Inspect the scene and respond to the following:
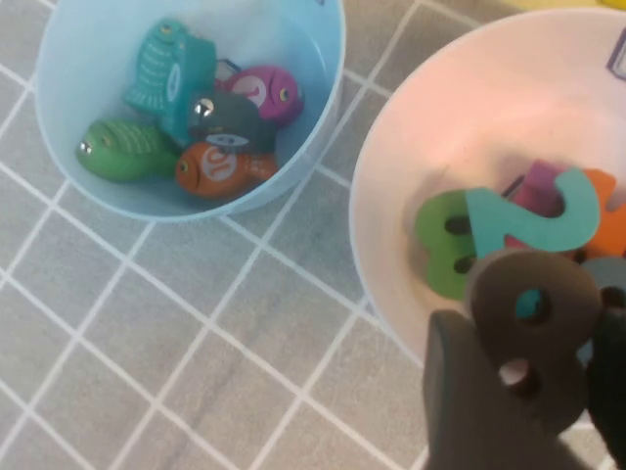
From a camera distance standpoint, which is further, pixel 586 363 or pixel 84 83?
pixel 84 83

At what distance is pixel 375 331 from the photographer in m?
0.220

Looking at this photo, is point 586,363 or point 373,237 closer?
point 586,363

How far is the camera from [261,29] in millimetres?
254

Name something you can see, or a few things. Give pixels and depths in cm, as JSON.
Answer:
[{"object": "pale pink bowl", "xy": [391, 187], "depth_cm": 20.2}]

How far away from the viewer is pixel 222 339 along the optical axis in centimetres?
23.6

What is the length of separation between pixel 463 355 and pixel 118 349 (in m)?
0.187

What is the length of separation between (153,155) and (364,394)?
124 mm

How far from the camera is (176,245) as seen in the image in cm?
24.9

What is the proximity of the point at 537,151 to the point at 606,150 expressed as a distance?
2.2 centimetres

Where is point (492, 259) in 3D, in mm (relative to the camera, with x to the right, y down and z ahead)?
(38, 4, 120)

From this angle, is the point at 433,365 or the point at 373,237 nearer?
the point at 433,365

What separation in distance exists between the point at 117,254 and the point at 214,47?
0.096 meters

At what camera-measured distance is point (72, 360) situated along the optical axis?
254mm

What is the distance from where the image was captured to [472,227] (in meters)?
0.192

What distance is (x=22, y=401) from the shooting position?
258mm

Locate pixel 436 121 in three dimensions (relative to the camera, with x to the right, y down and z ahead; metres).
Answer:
(0.045, -0.041, 0.203)

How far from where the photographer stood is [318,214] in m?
0.234
